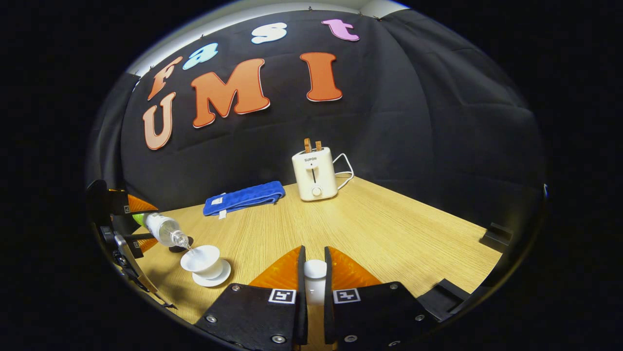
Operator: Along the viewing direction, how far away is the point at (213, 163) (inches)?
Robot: 25.3 in
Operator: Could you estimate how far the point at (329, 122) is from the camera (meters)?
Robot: 0.683 m
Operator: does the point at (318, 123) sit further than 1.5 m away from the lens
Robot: no
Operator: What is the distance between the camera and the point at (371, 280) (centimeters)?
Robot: 7.2 cm
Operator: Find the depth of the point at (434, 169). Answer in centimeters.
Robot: 62.0 cm
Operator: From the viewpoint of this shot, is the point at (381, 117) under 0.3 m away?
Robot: no
